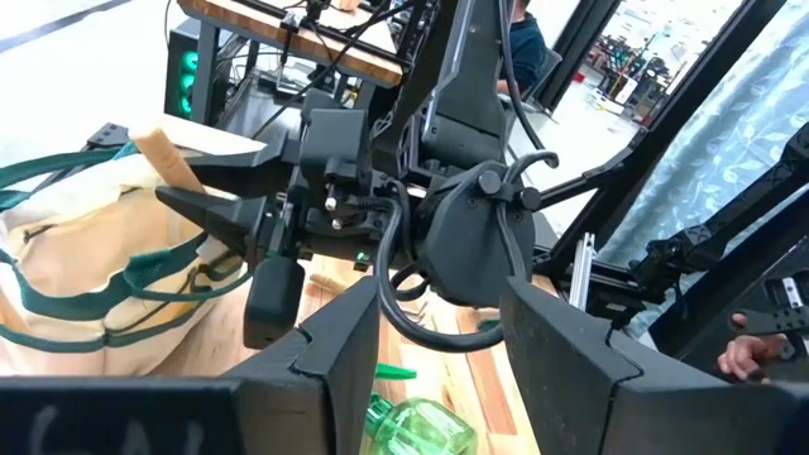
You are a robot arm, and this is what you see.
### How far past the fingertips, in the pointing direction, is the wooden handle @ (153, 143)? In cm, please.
Approx. 13.8 cm.

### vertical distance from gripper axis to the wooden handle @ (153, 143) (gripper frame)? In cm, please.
A correction of 2.3 cm up.

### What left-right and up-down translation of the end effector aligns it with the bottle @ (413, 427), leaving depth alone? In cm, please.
The offset is 0.6 cm to the left and 20.6 cm down.

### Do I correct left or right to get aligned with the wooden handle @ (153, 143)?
left

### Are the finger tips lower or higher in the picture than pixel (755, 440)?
The finger tips are higher in the picture.

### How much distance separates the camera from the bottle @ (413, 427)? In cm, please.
Looks like 32.9 cm.

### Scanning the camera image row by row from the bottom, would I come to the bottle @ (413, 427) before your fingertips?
Yes.

